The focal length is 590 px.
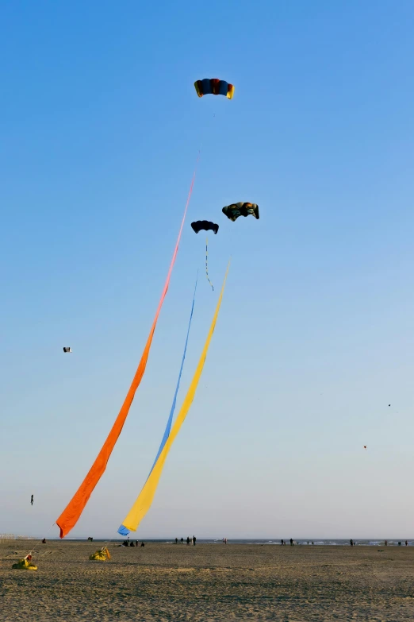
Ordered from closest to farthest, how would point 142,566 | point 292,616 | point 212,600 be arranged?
point 292,616 < point 212,600 < point 142,566

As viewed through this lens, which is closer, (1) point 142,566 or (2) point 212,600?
(2) point 212,600

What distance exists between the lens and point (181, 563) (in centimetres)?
2777

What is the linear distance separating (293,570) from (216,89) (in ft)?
63.1

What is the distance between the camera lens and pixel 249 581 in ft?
62.8

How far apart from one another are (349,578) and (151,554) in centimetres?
1803

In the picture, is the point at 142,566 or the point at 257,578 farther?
the point at 142,566

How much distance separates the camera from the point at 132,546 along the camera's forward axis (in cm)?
4862

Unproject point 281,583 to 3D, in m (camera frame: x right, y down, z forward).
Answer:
(2.35, 8.62, 18.67)

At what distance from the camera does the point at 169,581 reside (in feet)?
60.7

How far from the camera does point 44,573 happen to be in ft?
66.6

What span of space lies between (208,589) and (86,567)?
9.23 metres

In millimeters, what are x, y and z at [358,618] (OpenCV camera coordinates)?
(2989, 6041, 11602)

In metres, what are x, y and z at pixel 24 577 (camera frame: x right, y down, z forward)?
(-5.76, 8.40, 18.58)

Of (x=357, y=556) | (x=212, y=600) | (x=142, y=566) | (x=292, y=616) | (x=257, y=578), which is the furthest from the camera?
(x=357, y=556)

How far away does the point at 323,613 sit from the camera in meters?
12.2

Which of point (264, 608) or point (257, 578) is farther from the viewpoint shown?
point (257, 578)

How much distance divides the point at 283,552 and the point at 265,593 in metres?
32.0

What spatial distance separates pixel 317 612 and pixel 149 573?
33.4 ft

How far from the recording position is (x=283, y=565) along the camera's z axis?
28625 millimetres

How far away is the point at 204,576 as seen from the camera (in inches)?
802

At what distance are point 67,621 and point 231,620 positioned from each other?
3.07 metres

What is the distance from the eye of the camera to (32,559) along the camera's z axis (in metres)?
29.0
